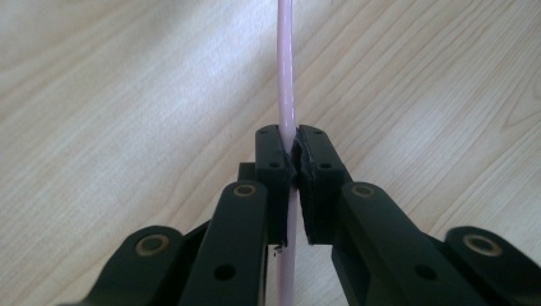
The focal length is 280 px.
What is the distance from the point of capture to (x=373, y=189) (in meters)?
0.079

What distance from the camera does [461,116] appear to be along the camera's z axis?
0.581ft

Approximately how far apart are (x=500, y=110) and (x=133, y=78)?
0.749ft

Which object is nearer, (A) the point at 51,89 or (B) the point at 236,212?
(B) the point at 236,212

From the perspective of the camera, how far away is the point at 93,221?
0.154 meters

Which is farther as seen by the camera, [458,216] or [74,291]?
[458,216]

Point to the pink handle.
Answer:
(285, 77)

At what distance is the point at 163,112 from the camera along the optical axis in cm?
15.5

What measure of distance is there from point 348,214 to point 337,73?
115 mm

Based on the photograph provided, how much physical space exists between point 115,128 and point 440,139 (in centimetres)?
19.6

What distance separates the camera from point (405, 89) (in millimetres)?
172

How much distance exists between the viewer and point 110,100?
5.92 inches

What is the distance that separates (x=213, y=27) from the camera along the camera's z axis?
0.508ft

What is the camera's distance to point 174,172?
15.8cm

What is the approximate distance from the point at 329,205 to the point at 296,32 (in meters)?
0.115

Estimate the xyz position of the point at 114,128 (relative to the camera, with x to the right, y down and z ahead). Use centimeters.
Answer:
(-8.6, -1.4, 15.2)

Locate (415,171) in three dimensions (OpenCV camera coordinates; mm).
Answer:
(92, 12, 176)

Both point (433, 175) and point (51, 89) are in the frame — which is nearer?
point (51, 89)
